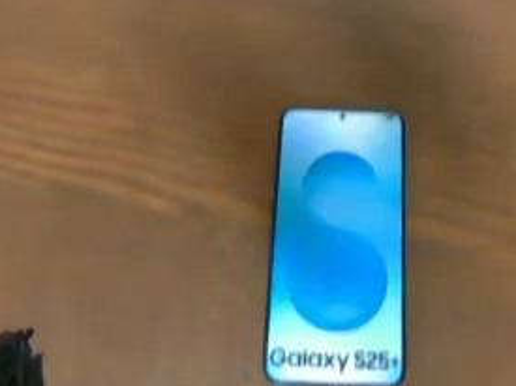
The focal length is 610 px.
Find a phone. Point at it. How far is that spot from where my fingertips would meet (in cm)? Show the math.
Where the fingertips would meet: pixel (325, 369), depth ≈ 9.5 cm
Phone: pixel (336, 268), depth ≈ 33.7 cm
Ahead = object depth - fingertip depth = 33.7 - 9.5 = 24.2 cm
Right of the fingertips ≈ 0.4 cm
Down from the fingertips ≈ 2.9 cm
Distance = √(ahead² + right² + down²) = √(24.2² + 0.4² + 2.9²) = 24.4 cm
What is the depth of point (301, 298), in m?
0.331
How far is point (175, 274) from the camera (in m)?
0.341
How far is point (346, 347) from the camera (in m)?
0.323
